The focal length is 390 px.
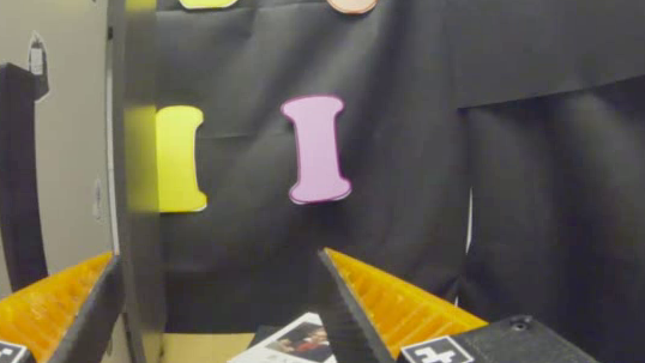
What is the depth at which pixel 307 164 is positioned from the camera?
3.553 ft

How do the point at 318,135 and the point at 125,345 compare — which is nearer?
the point at 125,345

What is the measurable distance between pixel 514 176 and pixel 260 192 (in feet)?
2.377

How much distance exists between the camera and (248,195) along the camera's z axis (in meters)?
1.059

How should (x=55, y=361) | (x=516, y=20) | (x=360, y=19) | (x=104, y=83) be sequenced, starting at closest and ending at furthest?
1. (x=55, y=361)
2. (x=104, y=83)
3. (x=516, y=20)
4. (x=360, y=19)

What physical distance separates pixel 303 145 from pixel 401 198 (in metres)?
0.356

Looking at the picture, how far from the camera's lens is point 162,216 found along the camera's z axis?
3.275 ft

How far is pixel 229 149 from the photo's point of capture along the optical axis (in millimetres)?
1038

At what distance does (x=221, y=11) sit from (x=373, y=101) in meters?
0.553

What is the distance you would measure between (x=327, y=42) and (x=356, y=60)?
107 mm

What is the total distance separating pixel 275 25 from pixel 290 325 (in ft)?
3.072

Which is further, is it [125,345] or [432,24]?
[432,24]

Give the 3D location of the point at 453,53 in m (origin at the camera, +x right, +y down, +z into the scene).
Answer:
(0.446, -0.434, 1.135)

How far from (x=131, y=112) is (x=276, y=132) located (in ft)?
1.989

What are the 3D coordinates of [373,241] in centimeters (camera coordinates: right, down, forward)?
(16.2, 21.0, 116.9)

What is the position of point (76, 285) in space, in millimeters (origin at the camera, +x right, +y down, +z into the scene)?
(-84, 48, 114)

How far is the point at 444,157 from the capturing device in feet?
3.864

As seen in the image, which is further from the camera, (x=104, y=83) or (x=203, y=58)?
(x=203, y=58)

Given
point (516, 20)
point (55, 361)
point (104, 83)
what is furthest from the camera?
point (516, 20)

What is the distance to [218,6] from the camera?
100.4 centimetres

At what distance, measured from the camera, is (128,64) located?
1.474 ft

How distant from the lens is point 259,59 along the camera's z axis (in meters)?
1.049

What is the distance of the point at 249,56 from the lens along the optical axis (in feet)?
3.430
